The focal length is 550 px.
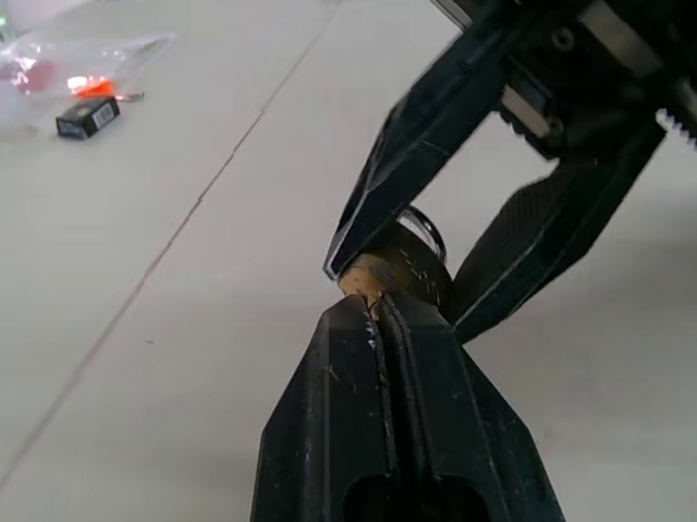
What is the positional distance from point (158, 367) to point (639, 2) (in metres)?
0.210

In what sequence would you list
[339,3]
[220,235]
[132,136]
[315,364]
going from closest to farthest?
1. [315,364]
2. [220,235]
3. [132,136]
4. [339,3]

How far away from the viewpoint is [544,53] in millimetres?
126

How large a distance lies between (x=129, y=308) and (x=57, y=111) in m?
0.274

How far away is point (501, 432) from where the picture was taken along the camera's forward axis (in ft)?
0.214

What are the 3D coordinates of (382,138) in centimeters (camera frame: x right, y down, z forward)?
(0.7, -2.6, 11.7)

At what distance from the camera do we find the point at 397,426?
65mm

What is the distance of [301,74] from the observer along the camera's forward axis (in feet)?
1.530

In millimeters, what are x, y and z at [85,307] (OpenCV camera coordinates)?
(-131, 23, 267)

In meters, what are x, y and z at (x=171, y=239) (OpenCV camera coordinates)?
(-0.100, -0.012, 0.305)

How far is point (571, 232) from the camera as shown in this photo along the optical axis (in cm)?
12.3

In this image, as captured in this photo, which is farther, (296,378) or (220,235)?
(220,235)

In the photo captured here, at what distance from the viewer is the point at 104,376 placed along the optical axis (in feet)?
0.762

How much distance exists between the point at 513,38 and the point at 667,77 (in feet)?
0.113

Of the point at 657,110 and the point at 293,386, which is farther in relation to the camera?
the point at 657,110

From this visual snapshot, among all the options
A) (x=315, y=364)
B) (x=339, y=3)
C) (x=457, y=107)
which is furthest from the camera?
(x=339, y=3)

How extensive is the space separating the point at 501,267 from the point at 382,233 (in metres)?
0.026

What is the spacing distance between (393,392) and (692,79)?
0.102 metres

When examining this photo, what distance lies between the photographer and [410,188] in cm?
11.4

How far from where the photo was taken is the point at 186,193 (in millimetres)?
340

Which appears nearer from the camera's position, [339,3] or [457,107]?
[457,107]

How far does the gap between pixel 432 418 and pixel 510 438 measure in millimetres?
11

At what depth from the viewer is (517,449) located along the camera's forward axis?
64 millimetres
